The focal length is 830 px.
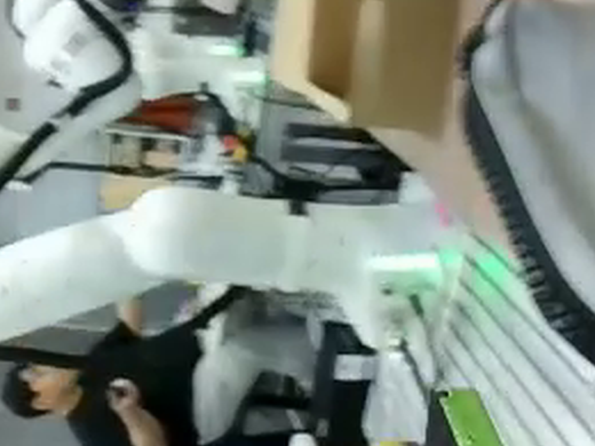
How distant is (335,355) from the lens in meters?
2.45

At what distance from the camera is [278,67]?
3.127 ft

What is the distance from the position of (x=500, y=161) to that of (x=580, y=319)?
0.289 feet

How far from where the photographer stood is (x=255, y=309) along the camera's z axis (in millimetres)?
2919

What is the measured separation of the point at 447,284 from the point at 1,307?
0.53m

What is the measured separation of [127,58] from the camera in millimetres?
1105

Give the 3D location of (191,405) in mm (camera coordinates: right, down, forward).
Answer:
(-375, 668, 2978)

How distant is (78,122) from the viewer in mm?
1134

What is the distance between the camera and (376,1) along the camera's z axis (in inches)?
25.92

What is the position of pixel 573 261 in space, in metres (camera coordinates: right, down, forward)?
(0.113, 0.016, 0.330)

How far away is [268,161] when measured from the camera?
8.490 ft

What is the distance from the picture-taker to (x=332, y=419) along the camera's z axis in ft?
7.91

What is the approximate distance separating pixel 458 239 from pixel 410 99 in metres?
0.33

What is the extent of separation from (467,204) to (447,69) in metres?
0.12

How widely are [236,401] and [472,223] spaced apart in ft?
8.14

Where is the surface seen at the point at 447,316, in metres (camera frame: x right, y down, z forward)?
(0.183, 0.112, 1.000)

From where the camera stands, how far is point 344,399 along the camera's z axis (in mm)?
2400
